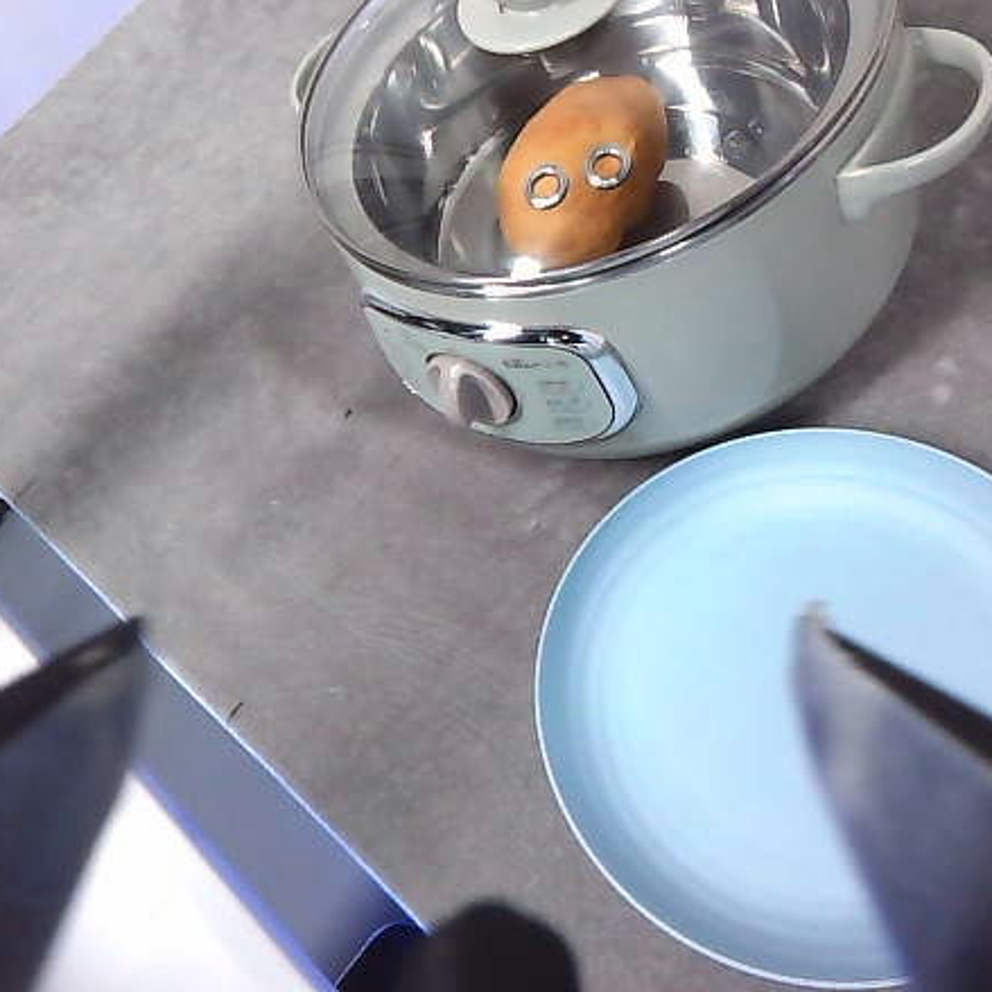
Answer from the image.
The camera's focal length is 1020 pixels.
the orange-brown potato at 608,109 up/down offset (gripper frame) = 5.0 cm up
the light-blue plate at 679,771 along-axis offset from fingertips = 19.6 cm
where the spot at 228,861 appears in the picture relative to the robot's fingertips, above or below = below
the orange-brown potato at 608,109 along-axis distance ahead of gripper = 33.3 cm
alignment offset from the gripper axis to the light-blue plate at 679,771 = 7.7 cm to the right and 17.9 cm down
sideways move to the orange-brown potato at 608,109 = 5.7 cm to the right
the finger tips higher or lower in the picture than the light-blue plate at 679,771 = higher
